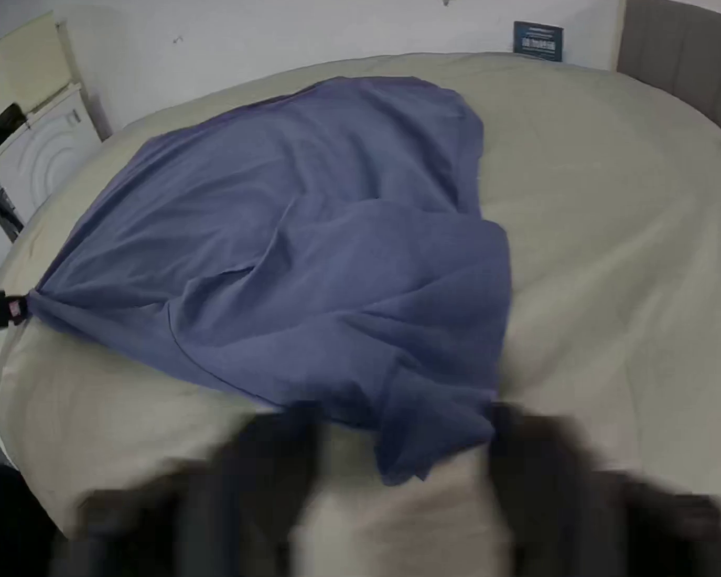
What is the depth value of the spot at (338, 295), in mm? The depth is 222 millimetres.
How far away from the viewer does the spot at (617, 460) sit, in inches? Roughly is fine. I'd estimate 4 inches.
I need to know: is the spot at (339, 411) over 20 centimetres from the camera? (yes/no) no
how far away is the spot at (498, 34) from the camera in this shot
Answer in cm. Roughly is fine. That's 63 centimetres.
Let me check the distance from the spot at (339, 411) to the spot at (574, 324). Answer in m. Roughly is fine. It comes to 0.15 metres.
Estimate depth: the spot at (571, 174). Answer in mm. About 212 millimetres.
